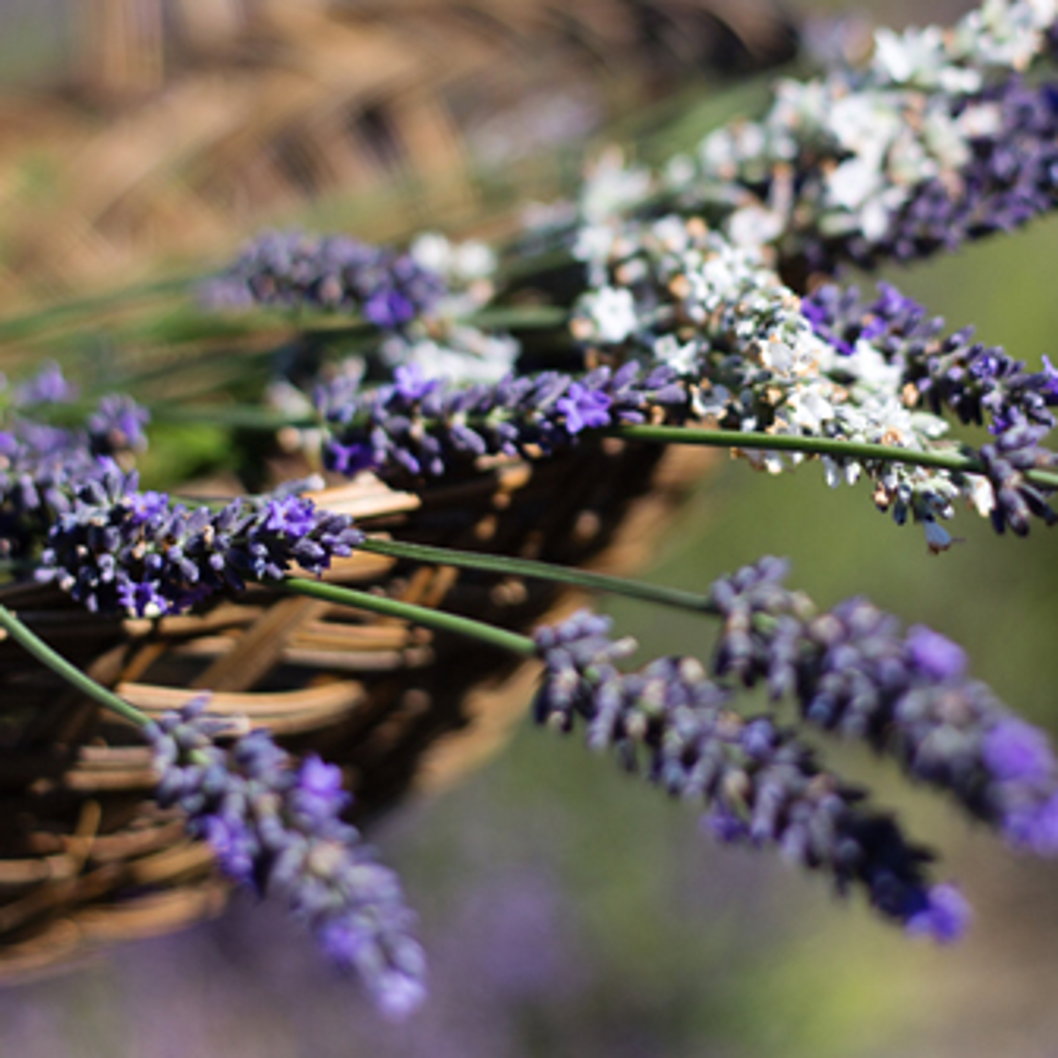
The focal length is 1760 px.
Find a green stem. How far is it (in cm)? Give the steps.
Position in the image: (791, 445)
Endpoints: (602, 429), (977, 464)
Size in the image = sqrt((977 - 602)^2 + (464 - 429)^2) = 377 px
True size: about 3.9 cm
Distance from the camera = focal length * true size / size in the image = 1760 * 3.9 / 377 = 18.2 cm
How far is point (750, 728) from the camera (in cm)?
16.5
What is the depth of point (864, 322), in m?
0.211
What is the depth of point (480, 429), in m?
0.204
